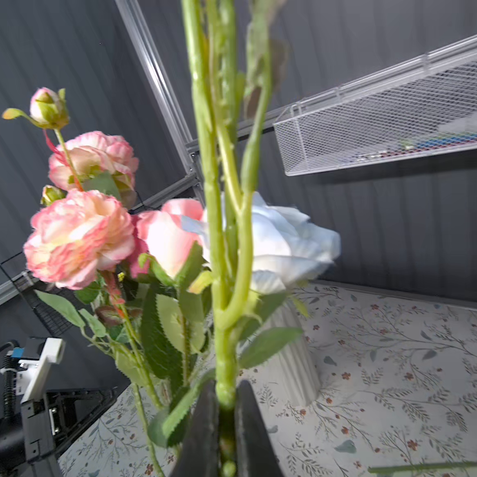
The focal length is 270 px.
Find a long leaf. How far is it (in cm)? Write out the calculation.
Position in the image: (63, 307)
Edge pixels: (43, 292), (84, 322)
Apparent span = sqrt((84 - 43)**2 + (322 - 292)**2) = 51 px
Actual span ~ 4.7 cm
Distance = focal length * actual span / apparent span = 270 * 4.7 / 51 = 24.9 cm
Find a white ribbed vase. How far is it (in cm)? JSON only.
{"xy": [290, 366], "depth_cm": 48.9}
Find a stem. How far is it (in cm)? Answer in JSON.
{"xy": [159, 471], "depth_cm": 40.8}
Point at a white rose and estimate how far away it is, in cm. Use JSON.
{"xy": [295, 247], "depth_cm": 14.2}
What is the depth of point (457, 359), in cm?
49.4
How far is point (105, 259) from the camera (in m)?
0.20
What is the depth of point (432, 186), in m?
0.54
